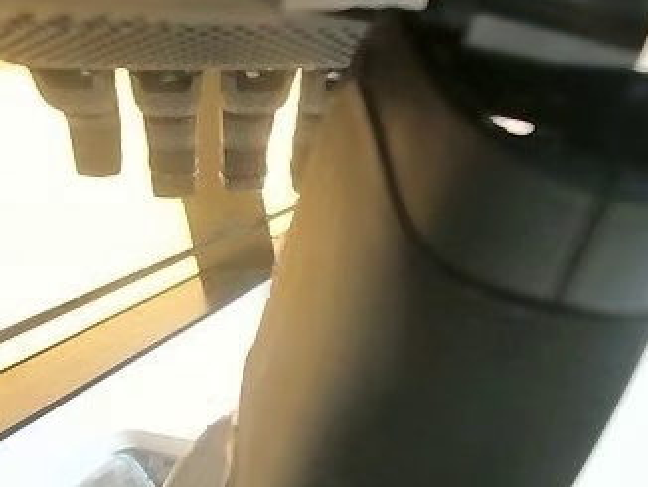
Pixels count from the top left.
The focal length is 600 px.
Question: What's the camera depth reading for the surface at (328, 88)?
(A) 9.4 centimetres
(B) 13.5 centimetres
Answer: A

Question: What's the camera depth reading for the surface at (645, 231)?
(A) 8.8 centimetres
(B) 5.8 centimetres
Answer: B

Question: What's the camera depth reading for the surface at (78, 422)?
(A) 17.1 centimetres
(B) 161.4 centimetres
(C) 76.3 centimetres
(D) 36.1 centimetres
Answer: D

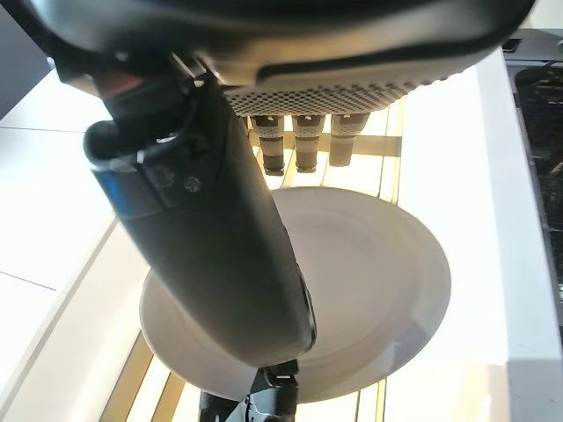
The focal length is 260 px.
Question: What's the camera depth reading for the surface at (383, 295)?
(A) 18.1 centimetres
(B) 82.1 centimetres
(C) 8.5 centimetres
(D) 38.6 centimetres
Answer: A

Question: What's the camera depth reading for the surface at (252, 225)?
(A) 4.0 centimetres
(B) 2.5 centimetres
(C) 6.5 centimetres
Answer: C

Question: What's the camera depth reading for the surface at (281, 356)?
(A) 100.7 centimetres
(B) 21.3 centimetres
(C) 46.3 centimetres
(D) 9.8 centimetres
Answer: D

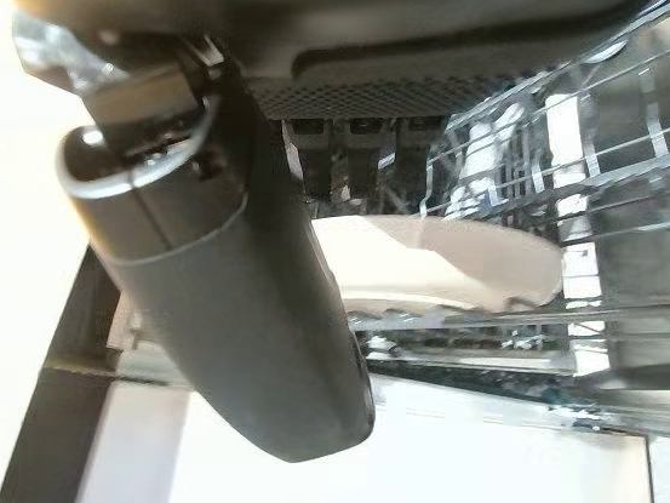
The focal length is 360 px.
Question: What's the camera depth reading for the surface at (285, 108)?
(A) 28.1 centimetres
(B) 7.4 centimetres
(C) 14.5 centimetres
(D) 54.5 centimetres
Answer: B

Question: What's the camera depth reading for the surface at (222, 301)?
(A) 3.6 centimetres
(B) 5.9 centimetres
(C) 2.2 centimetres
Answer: B

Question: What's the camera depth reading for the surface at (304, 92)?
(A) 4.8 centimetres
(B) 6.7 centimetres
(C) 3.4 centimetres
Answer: B

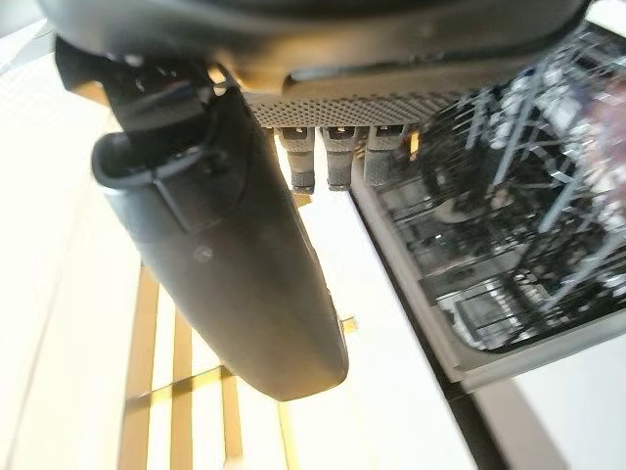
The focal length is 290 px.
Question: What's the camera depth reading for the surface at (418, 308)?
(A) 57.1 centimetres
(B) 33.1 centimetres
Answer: B

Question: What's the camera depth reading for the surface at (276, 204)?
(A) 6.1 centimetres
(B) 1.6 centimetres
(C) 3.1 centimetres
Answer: A

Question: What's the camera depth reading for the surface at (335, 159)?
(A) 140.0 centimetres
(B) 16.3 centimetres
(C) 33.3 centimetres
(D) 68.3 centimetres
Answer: B

